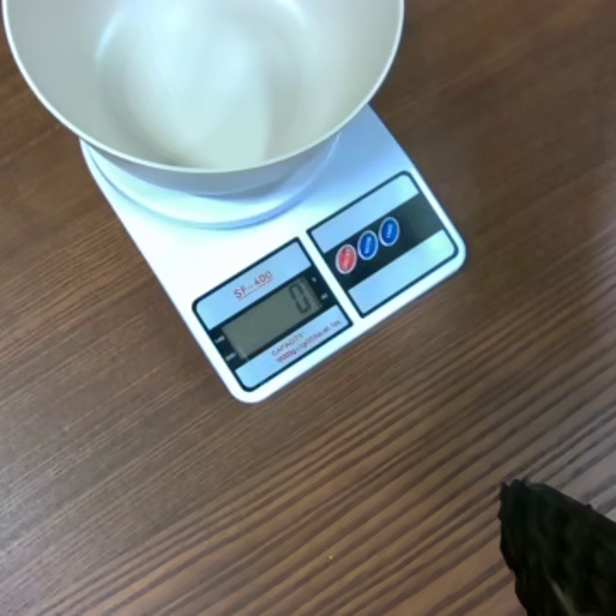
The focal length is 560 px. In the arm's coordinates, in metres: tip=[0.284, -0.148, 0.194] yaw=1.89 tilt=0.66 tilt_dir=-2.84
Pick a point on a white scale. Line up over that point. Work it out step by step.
White scale: pixel (288, 264)
Spot straight below the gripper: (249, 448)
Error right in the image ≈ 0.019 m
Error up in the image ≈ 0.096 m
Image right, in the arm's axes = (cos(yaw), sin(yaw)) = (cos(1.89), sin(1.89)) = (-0.314, 0.949)
Image up, in the arm's axes = (-sin(yaw), cos(yaw)) = (-0.949, -0.314)
Move = error right × image right + error up × image up = 0.019 × (-0.314, 0.949) + 0.096 × (-0.949, -0.314) = (-0.097, -0.012) m
Goal = tip + move = (0.284, -0.148) + (-0.097, -0.012) = (0.187, -0.160) m
Distance to move = √((-0.097)² + (-0.012)²) = 0.098 m
Lined up to begin with (within 0.02 m)? 0.098 ≥ 0.02, so no
